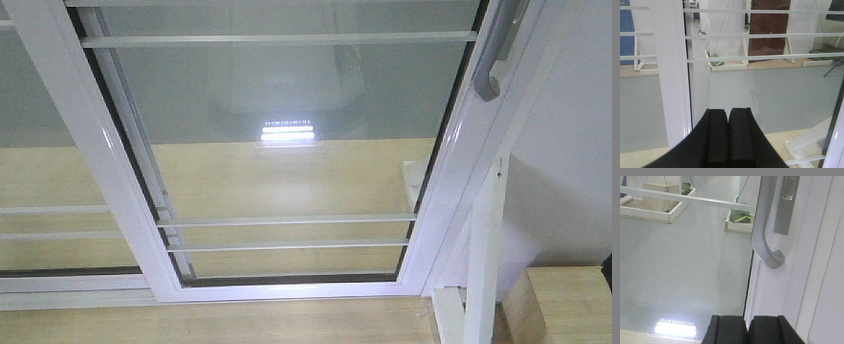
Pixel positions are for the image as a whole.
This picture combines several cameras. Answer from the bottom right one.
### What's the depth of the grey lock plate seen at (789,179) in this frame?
Around 48.1 cm

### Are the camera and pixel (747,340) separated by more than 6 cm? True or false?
True

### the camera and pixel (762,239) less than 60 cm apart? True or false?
True

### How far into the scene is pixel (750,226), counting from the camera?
Around 53.3 cm

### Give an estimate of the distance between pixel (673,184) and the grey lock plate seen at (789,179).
Around 19.5 cm

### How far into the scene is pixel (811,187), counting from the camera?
Around 48.7 cm

